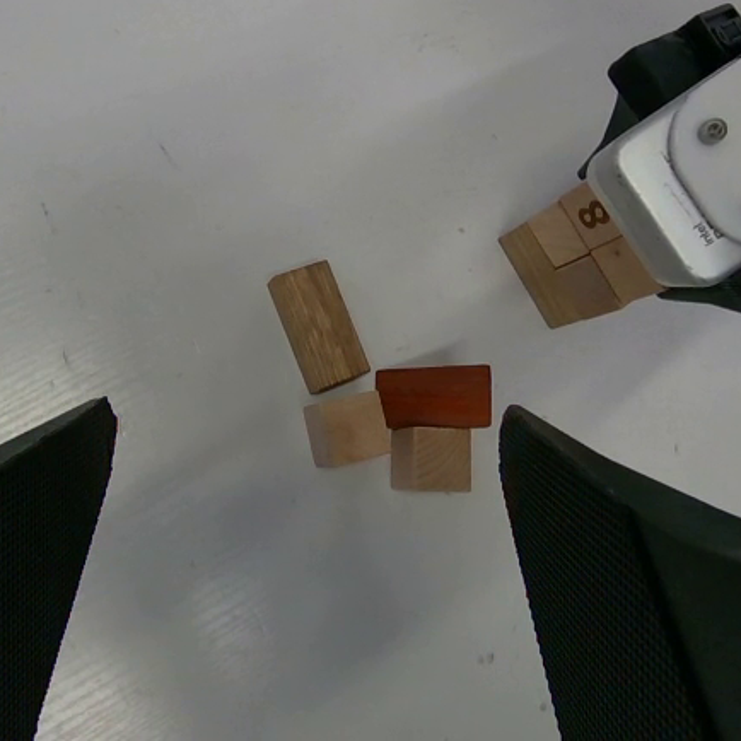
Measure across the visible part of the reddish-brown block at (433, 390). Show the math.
Real size ~ 2.8 cm
Edges: (433, 368), (434, 426)
Size in pixels = sqrt((434 - 433)**2 + (426 - 368)**2) = 58 px
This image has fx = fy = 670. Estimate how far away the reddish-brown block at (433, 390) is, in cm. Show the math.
Depth = focal length * real size / size in pixels = 670 * 2.8 / 58 = 32.3 cm
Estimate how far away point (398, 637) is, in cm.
32.2
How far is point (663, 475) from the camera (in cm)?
38.0
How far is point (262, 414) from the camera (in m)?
0.32
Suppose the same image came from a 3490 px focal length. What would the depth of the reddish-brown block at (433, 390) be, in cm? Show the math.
Depth = focal length * real size / size in pixels = 3490 * 2.8 / 58 = 168.5 cm
